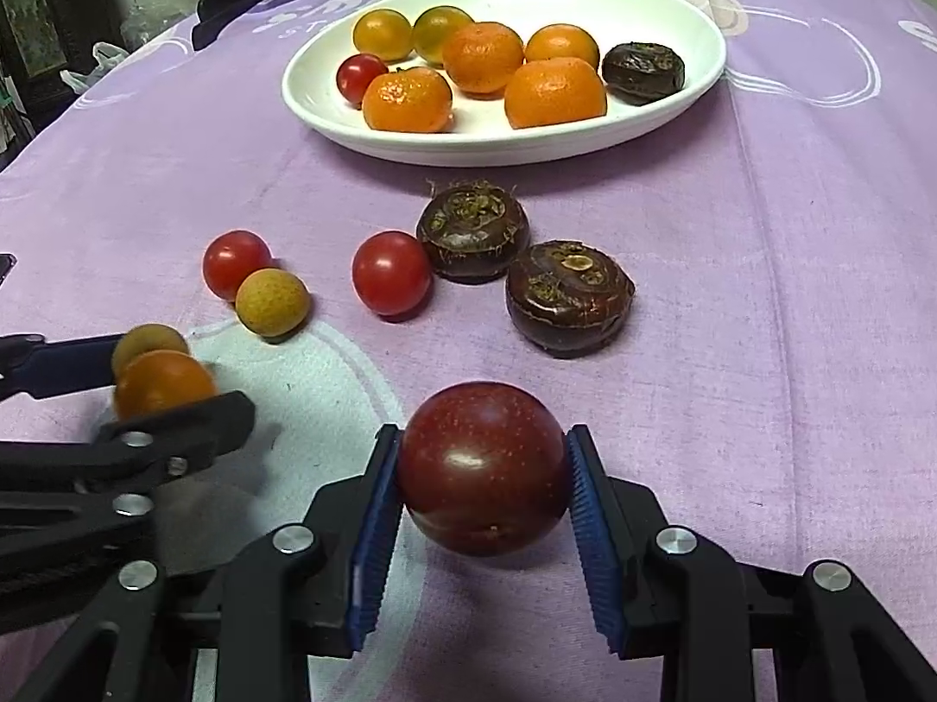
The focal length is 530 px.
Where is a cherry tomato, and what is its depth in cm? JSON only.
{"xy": [389, 268], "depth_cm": 18.1}
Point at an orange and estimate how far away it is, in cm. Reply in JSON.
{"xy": [548, 92], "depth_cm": 20.7}
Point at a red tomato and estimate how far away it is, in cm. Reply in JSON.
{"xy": [236, 252], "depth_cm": 19.2}
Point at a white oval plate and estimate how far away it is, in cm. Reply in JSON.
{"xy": [620, 10], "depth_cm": 32.0}
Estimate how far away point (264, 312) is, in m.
0.181
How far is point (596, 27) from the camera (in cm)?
32.2
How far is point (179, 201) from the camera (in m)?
0.264
